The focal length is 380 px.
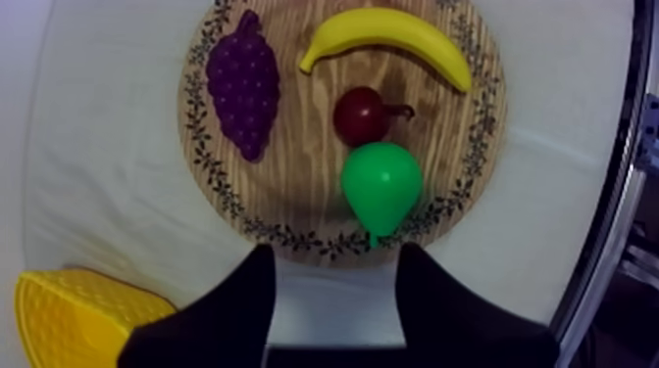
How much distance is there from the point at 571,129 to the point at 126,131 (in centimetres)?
49.4

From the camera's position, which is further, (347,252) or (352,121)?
(347,252)

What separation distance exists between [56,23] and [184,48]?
0.778 ft

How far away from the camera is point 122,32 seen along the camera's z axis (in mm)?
383

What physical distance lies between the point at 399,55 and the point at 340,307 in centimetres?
26.9

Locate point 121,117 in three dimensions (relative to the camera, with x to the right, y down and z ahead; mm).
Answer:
(-248, -82, 399)

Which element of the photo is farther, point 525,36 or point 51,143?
point 51,143

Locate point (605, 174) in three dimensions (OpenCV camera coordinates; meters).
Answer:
(0.300, -0.013, 0.330)

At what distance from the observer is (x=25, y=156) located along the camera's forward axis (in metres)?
0.43

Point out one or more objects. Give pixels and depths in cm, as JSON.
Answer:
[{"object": "basket", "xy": [68, 317], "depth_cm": 42.4}, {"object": "pear", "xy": [380, 184], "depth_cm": 31.2}]

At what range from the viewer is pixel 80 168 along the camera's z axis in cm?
41.7

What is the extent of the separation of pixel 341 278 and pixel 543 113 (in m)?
0.27

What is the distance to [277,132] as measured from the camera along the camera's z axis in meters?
0.38

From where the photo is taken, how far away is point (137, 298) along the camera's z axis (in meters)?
0.39

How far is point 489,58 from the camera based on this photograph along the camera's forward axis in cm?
32.6

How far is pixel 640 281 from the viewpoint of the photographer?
33.6 cm

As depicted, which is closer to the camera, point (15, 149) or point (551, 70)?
point (551, 70)

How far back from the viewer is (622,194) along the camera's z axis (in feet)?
1.08
